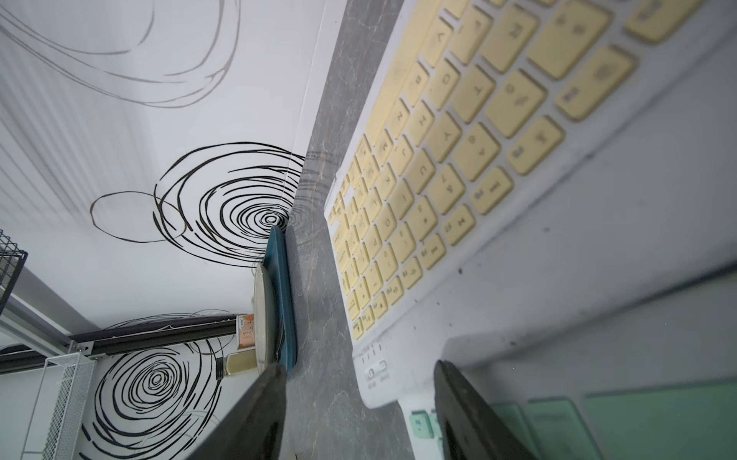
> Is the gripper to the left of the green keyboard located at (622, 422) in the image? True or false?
True.
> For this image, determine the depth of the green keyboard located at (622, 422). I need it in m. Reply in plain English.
From the lens, the green keyboard located at (622, 422) is about 0.058 m away.
